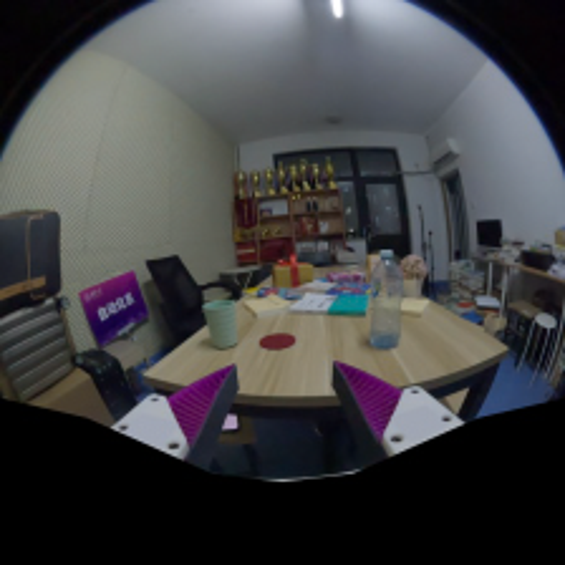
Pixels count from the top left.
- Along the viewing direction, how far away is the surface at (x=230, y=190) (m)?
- 3.511 meters
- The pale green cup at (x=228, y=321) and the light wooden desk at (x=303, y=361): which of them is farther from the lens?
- the pale green cup
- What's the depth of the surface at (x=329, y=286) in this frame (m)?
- 1.079 meters
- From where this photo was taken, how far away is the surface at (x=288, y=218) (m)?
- 3.636 meters
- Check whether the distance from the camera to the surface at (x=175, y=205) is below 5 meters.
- yep
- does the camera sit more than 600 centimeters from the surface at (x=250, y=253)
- nope
